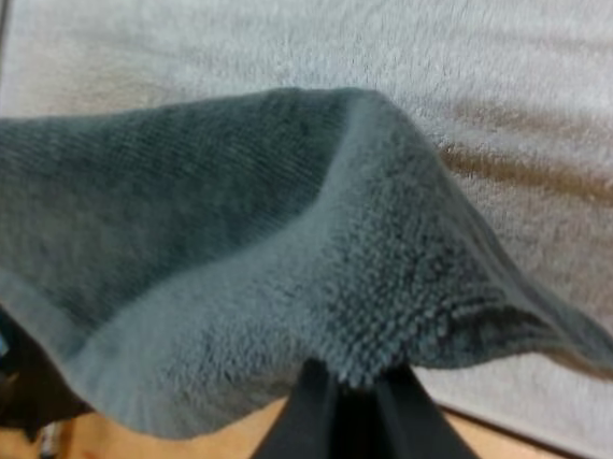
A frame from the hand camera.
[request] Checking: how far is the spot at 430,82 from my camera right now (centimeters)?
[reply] roughly 29.5 cm
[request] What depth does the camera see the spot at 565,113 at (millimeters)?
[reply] roughly 261 mm
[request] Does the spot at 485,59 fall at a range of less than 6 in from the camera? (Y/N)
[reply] N
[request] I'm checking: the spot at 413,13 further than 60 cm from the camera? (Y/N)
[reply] N
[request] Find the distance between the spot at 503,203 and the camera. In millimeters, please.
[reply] roughly 273 mm
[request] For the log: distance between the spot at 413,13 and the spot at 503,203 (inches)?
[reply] roughly 3.9 in
